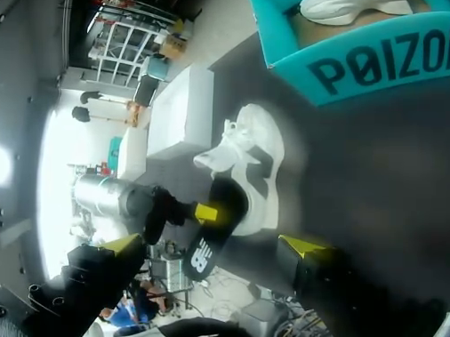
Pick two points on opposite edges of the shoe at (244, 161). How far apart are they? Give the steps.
True size ≈ 23.6 cm
Edges: (224, 124), (277, 222)
Apparent size = √((277 - 224)² + (222 - 124)²) = 111 px
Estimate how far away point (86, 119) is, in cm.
374.6
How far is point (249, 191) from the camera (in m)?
0.34
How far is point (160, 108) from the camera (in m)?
0.85
